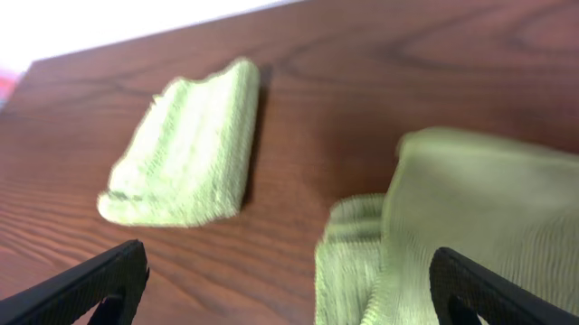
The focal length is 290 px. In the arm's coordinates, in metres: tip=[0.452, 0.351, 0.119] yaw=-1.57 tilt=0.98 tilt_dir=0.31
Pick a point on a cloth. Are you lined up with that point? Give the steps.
Cloth: pixel (177, 179)
Spot straight below the gripper: (355, 290)
Error right in the picture ≈ -0.153 m
Error up in the picture ≈ 0.097 m
Picture right, in the arm's axes = (cos(yaw), sin(yaw)) = (cos(-1.57), sin(-1.57)) = (0.001, -1.000)
Picture up, in the arm's axes = (-sin(yaw), cos(yaw)) = (1.000, 0.001)
Move = error right · picture right + error up · picture up = -0.153 · (0.001, -1.000) + 0.097 · (1.000, 0.001) = (0.097, 0.153) m
New position = tip + move = (0.452, 0.351) + (0.097, 0.153) = (0.549, 0.504) m
Length of the move = √(0.097² + 0.153²) = 0.181 m
Lined up (within 0.02 m)? 0.181 ≥ 0.02, so no
